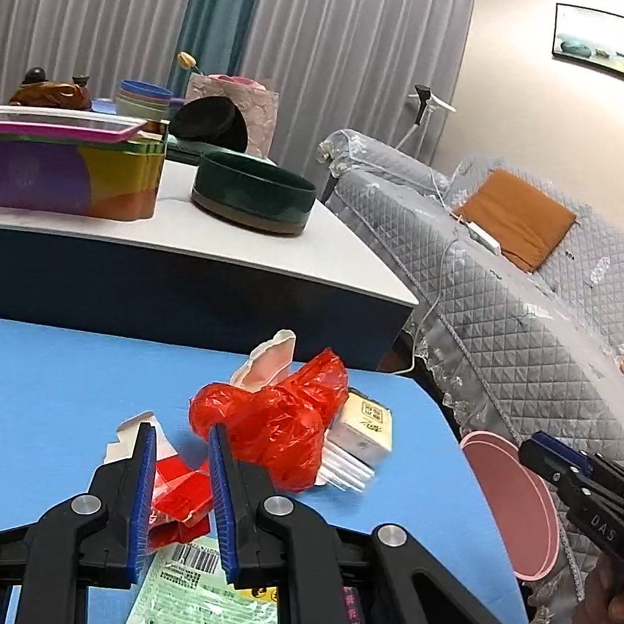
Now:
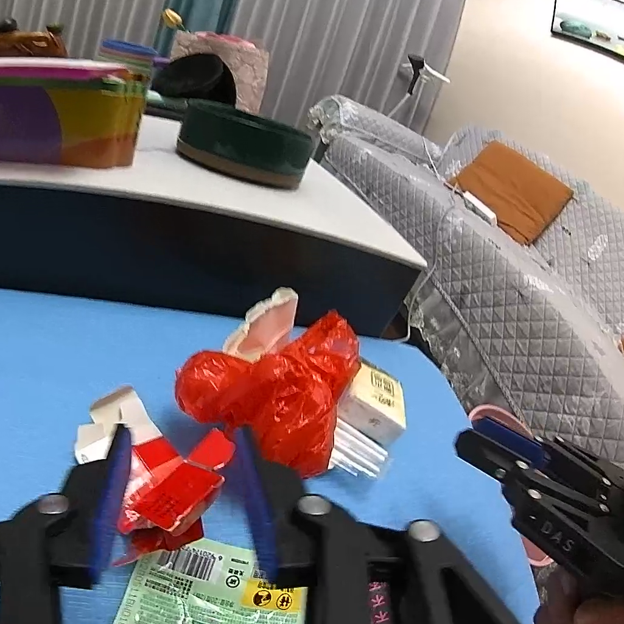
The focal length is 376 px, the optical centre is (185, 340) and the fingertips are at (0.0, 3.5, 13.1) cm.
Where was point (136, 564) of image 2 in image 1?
[153, 557]
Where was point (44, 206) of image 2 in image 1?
[75, 253]
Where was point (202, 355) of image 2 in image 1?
[212, 387]
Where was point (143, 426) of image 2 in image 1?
[162, 445]
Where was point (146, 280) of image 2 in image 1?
[163, 320]
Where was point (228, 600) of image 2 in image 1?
[230, 591]
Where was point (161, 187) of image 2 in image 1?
[178, 238]
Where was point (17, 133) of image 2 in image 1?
[51, 185]
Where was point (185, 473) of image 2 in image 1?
[196, 479]
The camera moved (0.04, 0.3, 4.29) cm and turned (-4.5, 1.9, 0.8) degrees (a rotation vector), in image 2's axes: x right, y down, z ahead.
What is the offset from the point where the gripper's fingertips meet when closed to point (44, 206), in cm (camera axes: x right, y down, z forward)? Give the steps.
Match in image 1: (75, 253)
Lens distortion: too large to triangulate
Estimated depth ≈ 25.1 cm
Right of the camera ≈ -10.4 cm
Down from the camera ≈ -9.9 cm
Offset = (right, down, depth) − fingertips = (-10.4, -9.9, 25.1) − (0.0, 3.5, 13.1) = (-10.4, -13.4, 12.0) cm
Would the fingertips close on that exact spot? no
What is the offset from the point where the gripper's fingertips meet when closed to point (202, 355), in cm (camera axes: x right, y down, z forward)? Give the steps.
Match in image 1: (212, 387)
Lens distortion: small
With the camera's turn undone = (212, 387) rotated by (4.5, -1.9, -0.8) degrees = (200, 357)
Disparity in x = 200 − 202 = -2 px, too small to triangulate
Estimated depth ≈ 20.0 cm
Right of the camera = (x − centre x) × depth / focal length = (202 − 185) × 20.0 / 376 = 0.9 cm
Down from the camera = (y − centre y) × depth / focal length = (355 − 340) × 20.0 / 376 = 0.8 cm
Offset = (right, down, depth) − fingertips = (0.9, 0.8, 20.0) − (0.0, 3.5, 13.1) = (0.9, -2.7, 6.9) cm
Would the fingertips close on that exact spot? no
